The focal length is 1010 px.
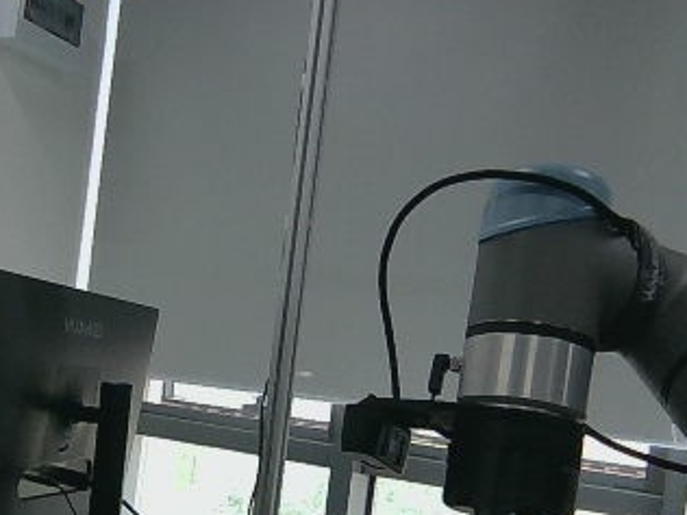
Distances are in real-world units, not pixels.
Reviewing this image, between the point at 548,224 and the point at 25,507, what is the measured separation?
81.0 cm

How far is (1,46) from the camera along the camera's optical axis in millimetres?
2656

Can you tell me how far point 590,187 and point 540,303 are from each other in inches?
3.07

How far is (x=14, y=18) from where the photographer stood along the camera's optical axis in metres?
2.63

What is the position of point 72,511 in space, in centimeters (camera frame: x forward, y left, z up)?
(118.9, 33.0, -31.1)

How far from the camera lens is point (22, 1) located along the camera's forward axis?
2.65m

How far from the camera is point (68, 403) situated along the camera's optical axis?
124.3 centimetres

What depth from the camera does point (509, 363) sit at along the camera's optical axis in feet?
1.91

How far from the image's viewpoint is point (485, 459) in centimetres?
56.3

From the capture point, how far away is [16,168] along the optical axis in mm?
2725

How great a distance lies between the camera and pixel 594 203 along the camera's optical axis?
0.61 meters

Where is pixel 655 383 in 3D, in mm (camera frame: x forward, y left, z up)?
(640, -189, -78)

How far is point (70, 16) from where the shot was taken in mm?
2870

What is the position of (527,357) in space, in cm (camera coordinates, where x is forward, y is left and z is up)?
(58.0, -10.2, -5.7)
